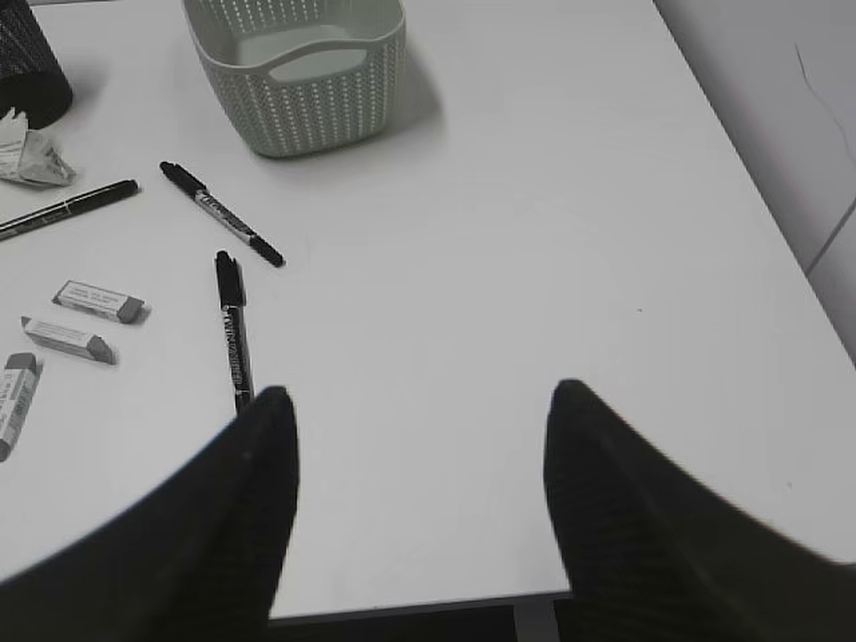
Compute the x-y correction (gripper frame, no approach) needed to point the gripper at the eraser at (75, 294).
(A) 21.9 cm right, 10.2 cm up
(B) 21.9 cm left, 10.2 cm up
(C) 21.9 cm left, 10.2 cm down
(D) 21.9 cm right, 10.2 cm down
C

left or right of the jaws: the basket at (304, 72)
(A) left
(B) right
A

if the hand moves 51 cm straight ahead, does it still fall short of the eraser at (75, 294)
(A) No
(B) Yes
A

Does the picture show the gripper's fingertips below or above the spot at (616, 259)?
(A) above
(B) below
B

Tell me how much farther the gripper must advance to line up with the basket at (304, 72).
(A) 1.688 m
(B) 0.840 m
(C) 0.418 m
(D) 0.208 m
C

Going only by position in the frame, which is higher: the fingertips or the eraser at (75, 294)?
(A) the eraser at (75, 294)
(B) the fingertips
A

